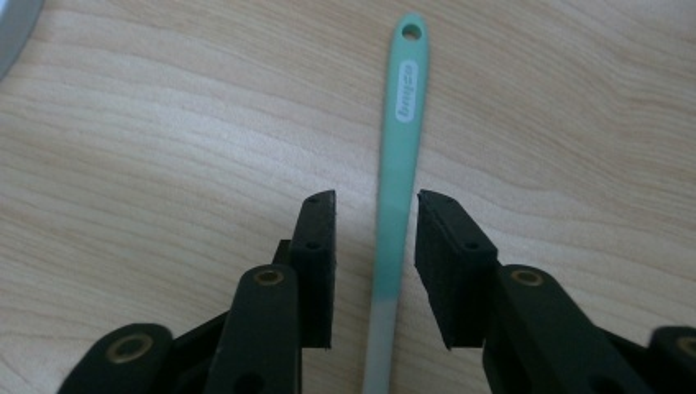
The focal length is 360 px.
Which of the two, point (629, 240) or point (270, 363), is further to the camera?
point (629, 240)

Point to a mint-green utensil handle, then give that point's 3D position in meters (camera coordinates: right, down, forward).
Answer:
(401, 123), at (0.020, -0.027, 0.135)

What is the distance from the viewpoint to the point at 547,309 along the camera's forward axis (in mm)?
61

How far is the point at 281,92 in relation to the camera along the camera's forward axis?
14.0cm

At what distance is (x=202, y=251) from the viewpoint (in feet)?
0.436

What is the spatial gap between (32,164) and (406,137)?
14.3 cm

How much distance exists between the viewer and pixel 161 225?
133mm

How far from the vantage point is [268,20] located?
0.470 ft

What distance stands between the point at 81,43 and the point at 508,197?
17.9 centimetres

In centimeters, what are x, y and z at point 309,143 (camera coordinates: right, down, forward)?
(-1.5, -2.0, 13.8)

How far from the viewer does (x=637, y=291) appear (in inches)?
5.33

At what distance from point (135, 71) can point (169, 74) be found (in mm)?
14

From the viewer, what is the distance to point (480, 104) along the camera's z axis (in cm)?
14.2

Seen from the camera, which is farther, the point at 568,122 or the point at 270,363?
the point at 568,122

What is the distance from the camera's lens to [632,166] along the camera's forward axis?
0.140 m

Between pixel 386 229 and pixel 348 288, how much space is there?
0.086 ft

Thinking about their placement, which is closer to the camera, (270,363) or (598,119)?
(270,363)

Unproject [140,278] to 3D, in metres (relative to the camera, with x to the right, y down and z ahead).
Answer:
(-0.077, 0.030, 0.131)
